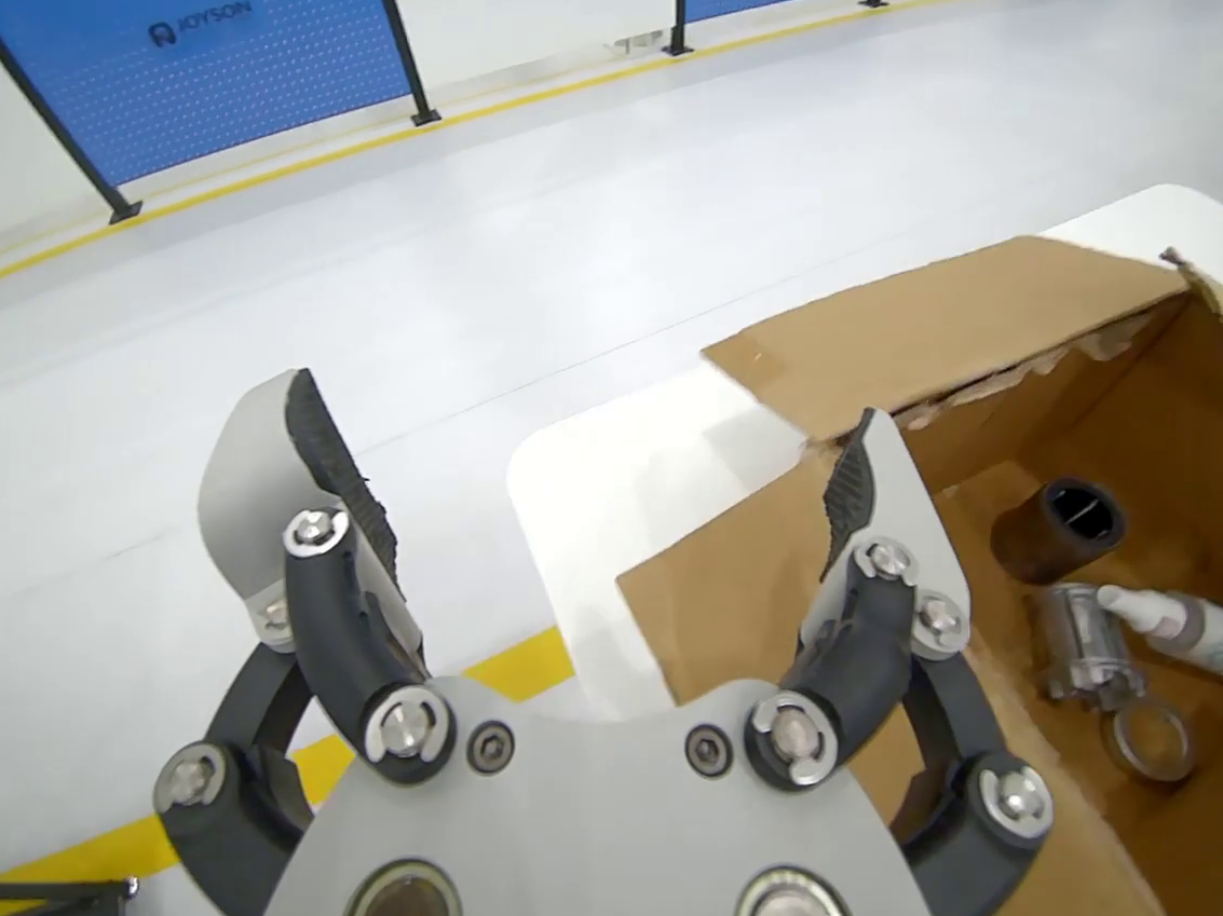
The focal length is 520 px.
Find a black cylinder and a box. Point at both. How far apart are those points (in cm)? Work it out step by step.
Black cylinder: at (1029, 533), depth ~ 35.4 cm
Box: at (1019, 364), depth ~ 28.1 cm
Difference in the image plane ~ 13.8 cm
Depth difference = 35.4 - 28.1 = 7.3 cm
Straight-line distance = sqrt(difference in the image plane**2 + depth difference**2) = sqrt(13.8**2 + 7.3**2) = 15.6 cm
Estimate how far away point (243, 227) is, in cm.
201.9
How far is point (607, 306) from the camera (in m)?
1.544
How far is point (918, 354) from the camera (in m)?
0.292
